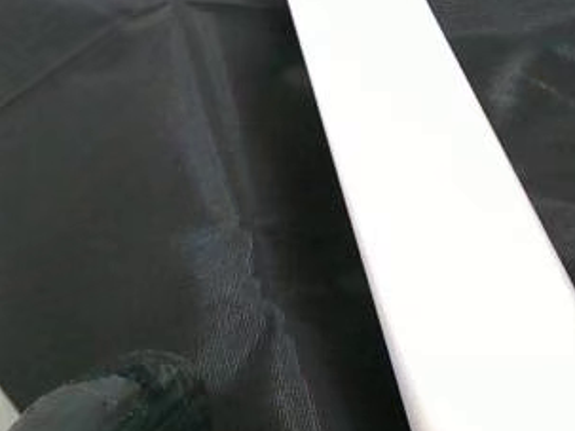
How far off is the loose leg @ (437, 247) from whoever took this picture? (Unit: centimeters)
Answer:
9.8 cm
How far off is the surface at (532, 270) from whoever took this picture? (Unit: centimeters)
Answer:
9.3 cm
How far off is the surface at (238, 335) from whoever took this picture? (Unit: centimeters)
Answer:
12.5 cm
